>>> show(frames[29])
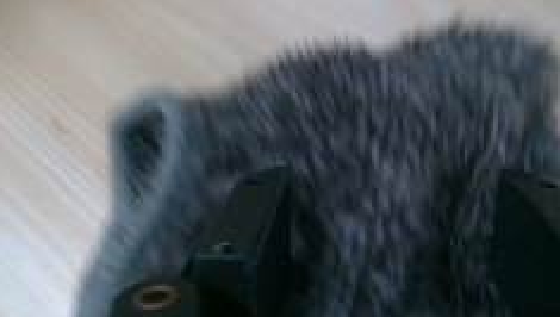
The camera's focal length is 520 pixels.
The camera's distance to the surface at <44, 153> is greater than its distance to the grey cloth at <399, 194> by 65 millimeters.
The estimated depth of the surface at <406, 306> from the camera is 87 millimeters.
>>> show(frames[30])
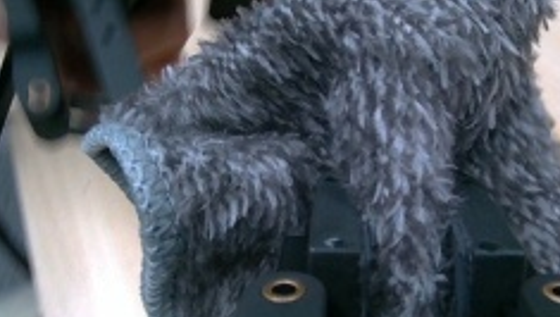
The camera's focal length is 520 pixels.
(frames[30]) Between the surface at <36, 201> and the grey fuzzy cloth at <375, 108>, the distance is 238 millimeters.
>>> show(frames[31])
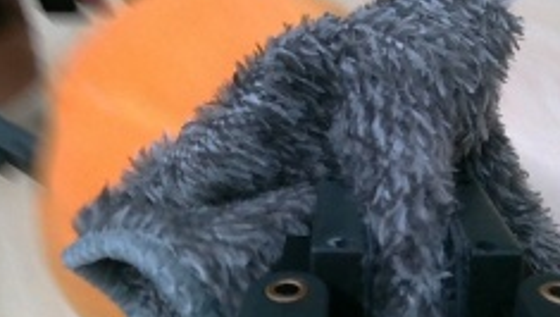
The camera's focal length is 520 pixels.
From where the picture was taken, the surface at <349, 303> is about 73 millimeters away.
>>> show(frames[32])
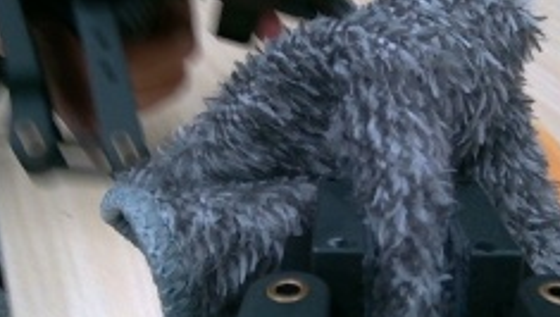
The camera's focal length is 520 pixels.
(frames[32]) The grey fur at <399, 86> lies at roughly 85 millimeters from the camera.
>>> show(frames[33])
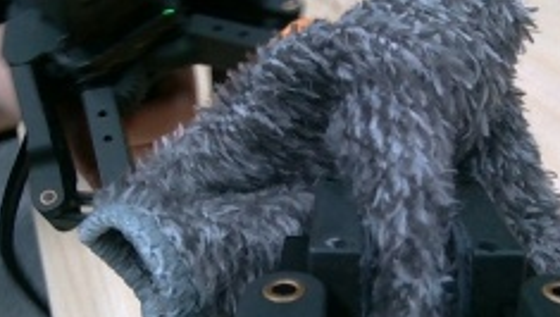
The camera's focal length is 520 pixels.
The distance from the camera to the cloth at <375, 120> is 84 millimeters.
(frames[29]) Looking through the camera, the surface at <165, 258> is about 101 millimeters away.
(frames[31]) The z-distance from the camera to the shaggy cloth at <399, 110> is 84 millimeters.
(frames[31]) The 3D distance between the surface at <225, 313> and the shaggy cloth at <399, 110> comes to 44 millimeters.
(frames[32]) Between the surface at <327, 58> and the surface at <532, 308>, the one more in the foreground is the surface at <532, 308>.
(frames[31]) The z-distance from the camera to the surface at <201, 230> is 90 millimeters.
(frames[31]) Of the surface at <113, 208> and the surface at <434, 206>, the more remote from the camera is the surface at <113, 208>.
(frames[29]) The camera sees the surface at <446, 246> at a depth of 91 millimeters.
